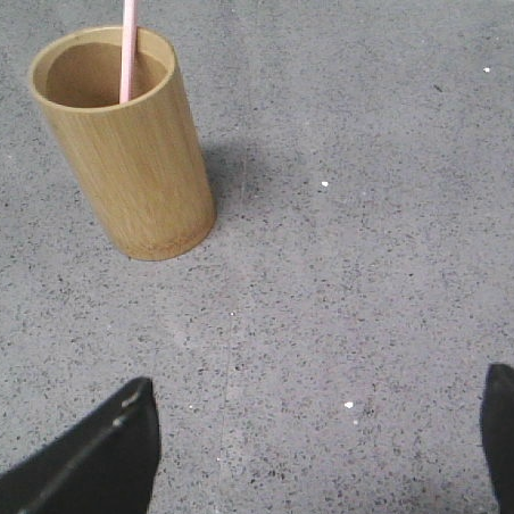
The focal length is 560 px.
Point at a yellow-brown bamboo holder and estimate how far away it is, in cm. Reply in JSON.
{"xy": [133, 150], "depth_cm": 31.0}
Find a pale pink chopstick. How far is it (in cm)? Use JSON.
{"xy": [129, 46], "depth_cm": 32.7}
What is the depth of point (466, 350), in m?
0.347
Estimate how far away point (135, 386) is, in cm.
10.4
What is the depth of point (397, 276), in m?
0.381
